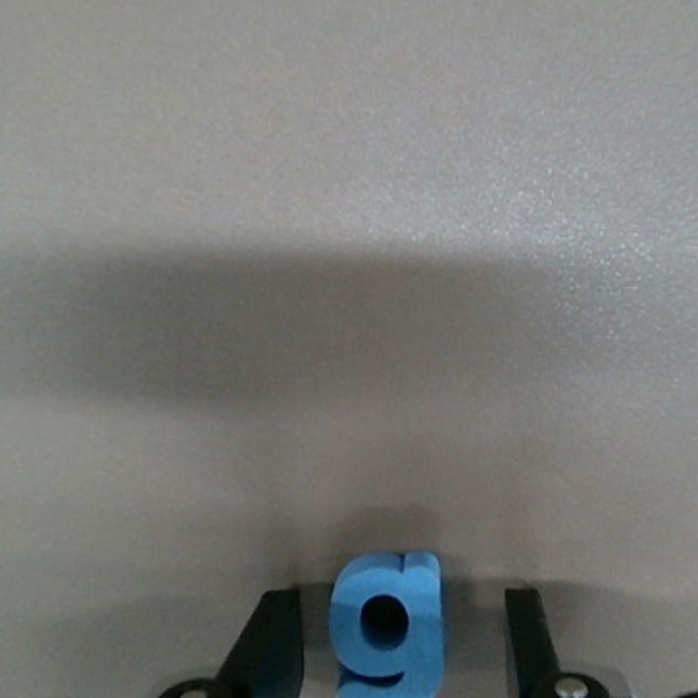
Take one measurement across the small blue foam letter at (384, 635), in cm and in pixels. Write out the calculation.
True size ≈ 2.3 cm
Edge pixels: (331, 635), (443, 635)
Apparent size = 443 - 331 = 112 px
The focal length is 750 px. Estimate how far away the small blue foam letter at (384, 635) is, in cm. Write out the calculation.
Depth = focal length * true size / apparent size = 750 * 2.3 / 112 = 15.4 cm
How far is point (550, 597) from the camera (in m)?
0.157
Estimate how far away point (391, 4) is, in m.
0.145
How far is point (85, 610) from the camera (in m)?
0.155
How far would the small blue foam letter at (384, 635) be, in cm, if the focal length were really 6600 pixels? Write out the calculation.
Depth = focal length * true size / apparent size = 6600 * 2.3 / 112 = 135.5 cm
